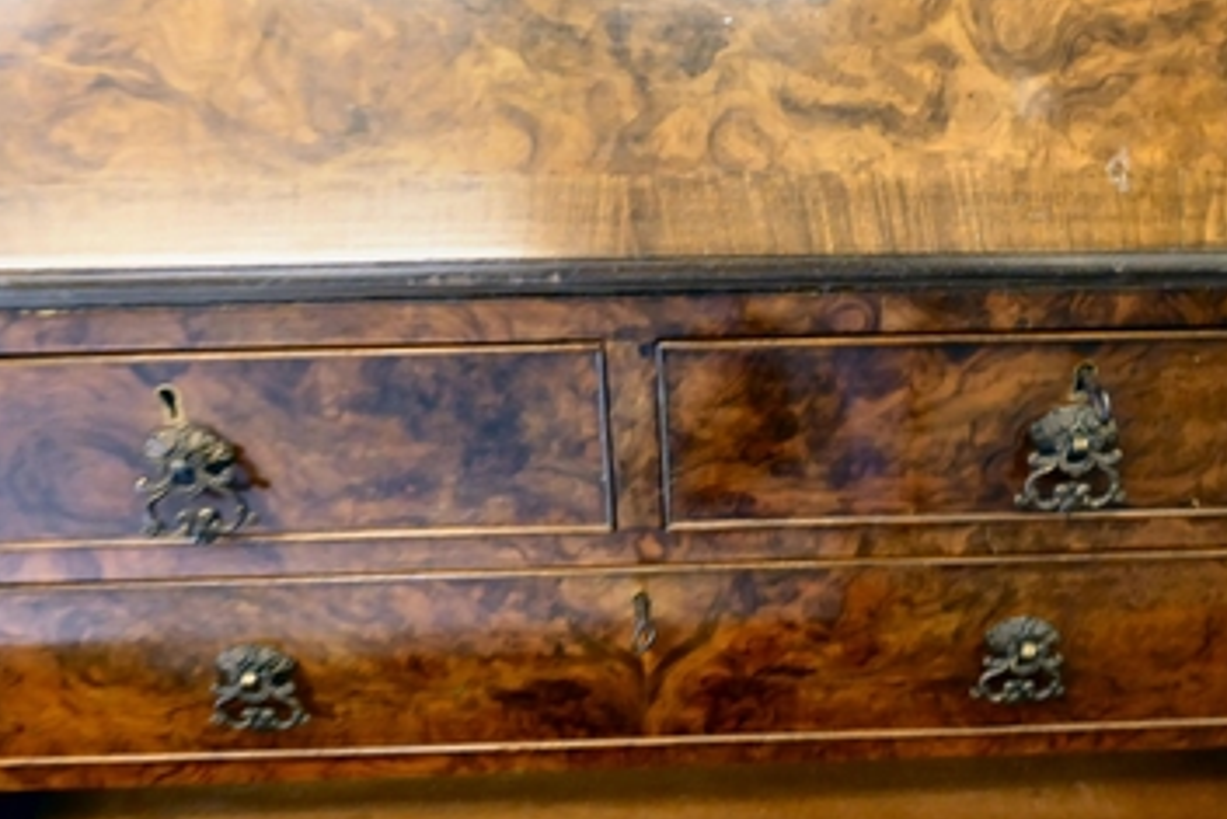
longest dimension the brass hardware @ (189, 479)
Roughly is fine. 8 cm
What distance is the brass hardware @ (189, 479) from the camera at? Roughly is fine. 92 cm
